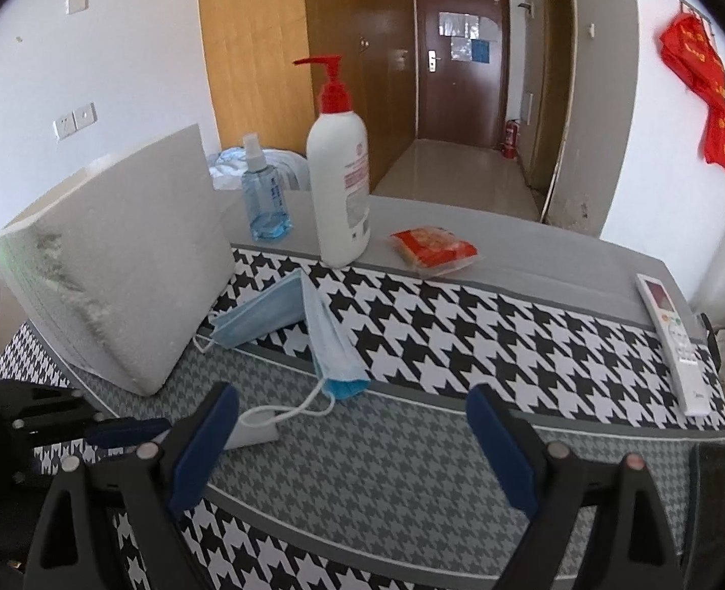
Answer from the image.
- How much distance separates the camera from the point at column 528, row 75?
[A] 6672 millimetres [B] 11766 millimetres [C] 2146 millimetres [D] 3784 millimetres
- [C]
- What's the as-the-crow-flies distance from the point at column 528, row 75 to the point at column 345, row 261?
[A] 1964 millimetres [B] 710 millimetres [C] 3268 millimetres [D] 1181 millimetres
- [C]
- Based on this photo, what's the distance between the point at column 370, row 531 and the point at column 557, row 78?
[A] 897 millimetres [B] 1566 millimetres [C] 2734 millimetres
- [C]
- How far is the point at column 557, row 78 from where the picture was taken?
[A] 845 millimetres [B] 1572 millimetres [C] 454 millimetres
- [B]
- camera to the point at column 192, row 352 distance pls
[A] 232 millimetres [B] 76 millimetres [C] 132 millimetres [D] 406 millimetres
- [A]
